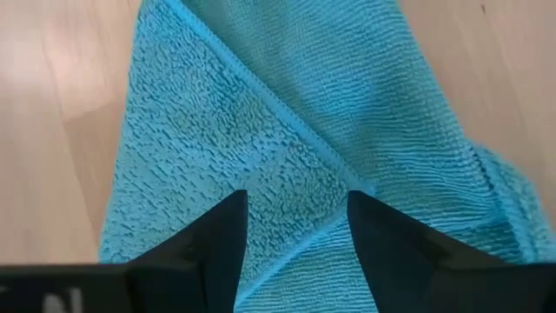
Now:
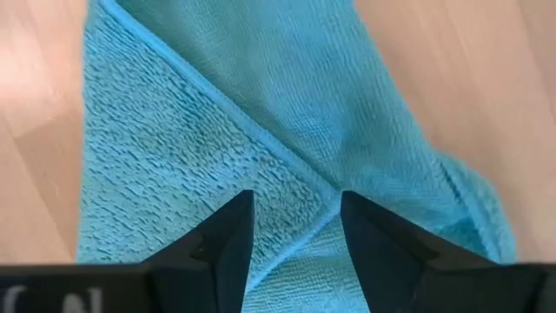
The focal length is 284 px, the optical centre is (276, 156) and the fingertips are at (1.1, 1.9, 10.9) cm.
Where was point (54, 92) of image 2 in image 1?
[105, 82]
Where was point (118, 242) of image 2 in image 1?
[142, 219]
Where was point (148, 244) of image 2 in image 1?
[170, 224]
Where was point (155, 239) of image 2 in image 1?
[178, 219]
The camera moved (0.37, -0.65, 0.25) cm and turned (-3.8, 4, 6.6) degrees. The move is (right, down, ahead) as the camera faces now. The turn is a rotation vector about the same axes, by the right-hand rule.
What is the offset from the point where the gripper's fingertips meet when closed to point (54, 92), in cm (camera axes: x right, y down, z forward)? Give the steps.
In image 1: (105, 82)
Lens distortion: small
With the camera's turn undone = (105, 82) rotated by (3.8, -4, -6.6) degrees = (64, 80)
Parallax in y = 80 - 92 = -12 px
Pixels from centre = 80 - 156 = -76 px
Depth = (focal length * move down - pixels from centre * move ahead) / parallax = (284 * (-0.65) - (-76) * 0.25) / (-12) = (-184.6 - (-19)) / (-12) = -165.6 / (-12) = 13.8 cm
Right of the camera ~ -11.0 cm
Down from the camera ~ -3.2 cm
From the fingertips = (right, down, depth) - fingertips = (-11.0, -3.2, 13.8) - (1.1, 1.9, 10.9) = (-12.1, -5.1, 2.9) cm
If I closed now, would that point be between the fingertips? no
